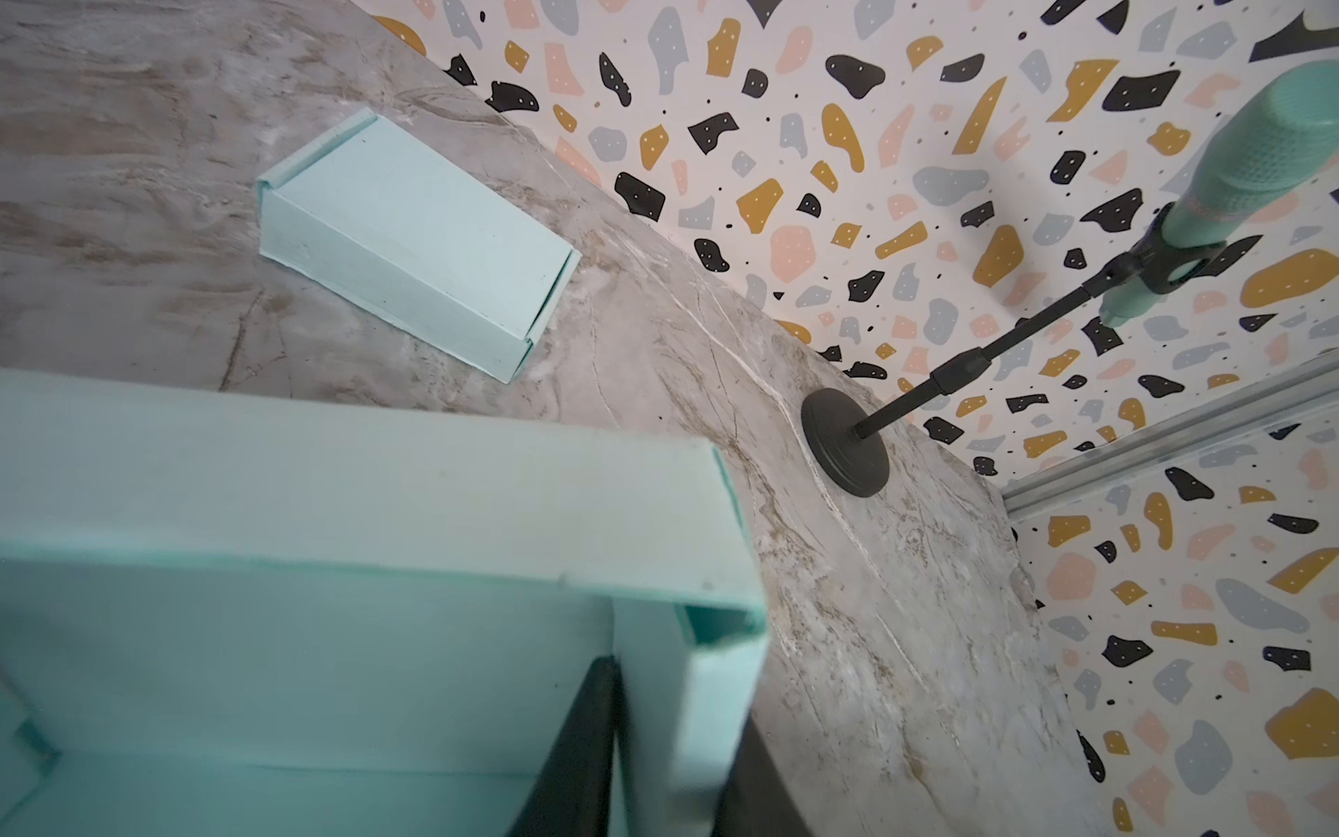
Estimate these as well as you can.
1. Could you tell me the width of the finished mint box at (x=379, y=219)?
11.0 cm
